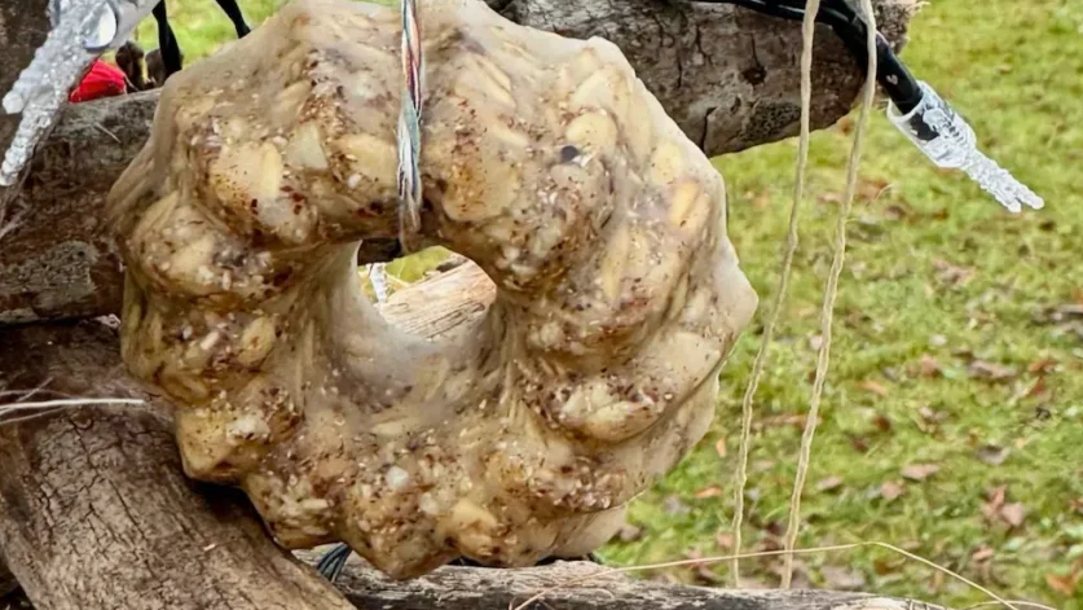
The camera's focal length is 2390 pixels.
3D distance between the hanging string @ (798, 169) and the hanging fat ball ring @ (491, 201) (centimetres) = 10.9
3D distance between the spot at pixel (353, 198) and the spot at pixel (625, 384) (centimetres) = 6.3
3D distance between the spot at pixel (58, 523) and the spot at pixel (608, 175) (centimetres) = 13.4
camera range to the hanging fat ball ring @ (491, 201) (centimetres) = 43.5
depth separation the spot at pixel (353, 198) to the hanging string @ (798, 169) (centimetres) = 8.3
